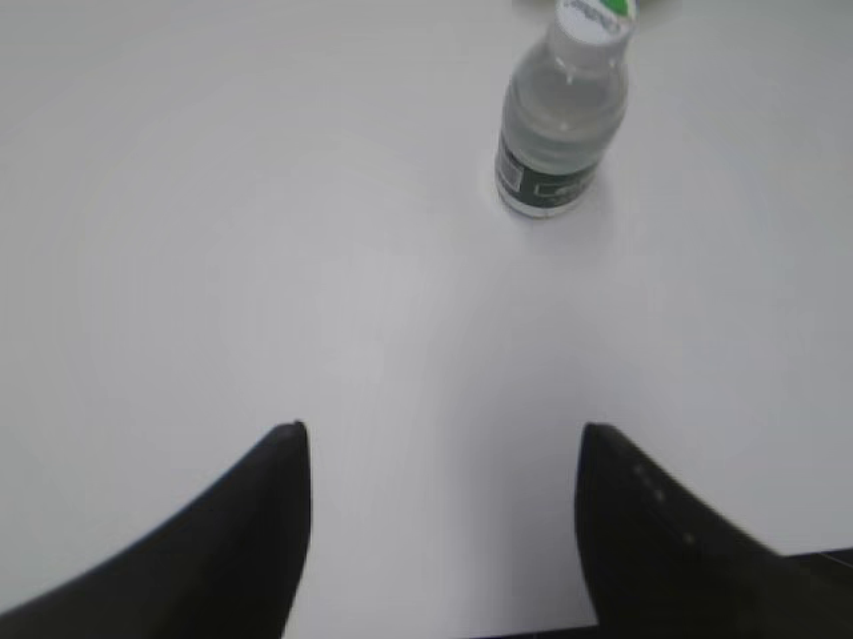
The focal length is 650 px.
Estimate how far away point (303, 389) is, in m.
0.400
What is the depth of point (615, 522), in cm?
9.7
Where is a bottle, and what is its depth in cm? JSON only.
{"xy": [564, 105], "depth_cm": 29.4}
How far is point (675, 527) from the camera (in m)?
0.082
